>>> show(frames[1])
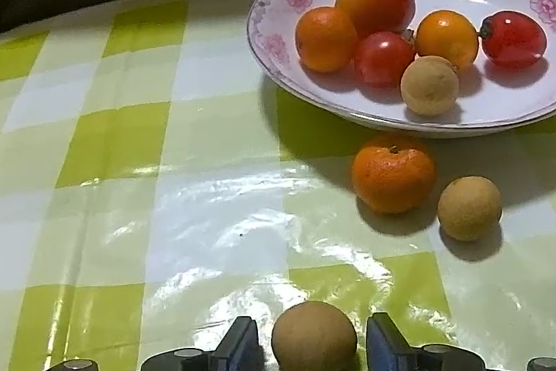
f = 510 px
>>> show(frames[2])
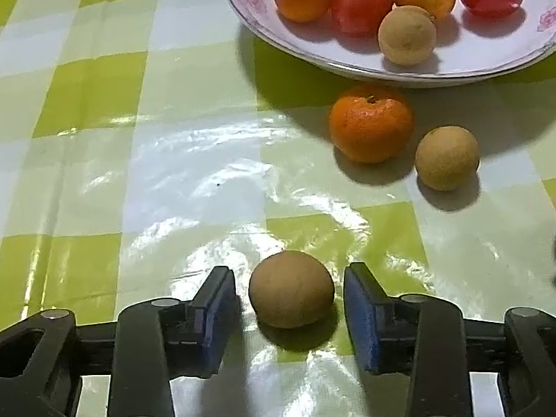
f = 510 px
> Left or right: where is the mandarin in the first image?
right
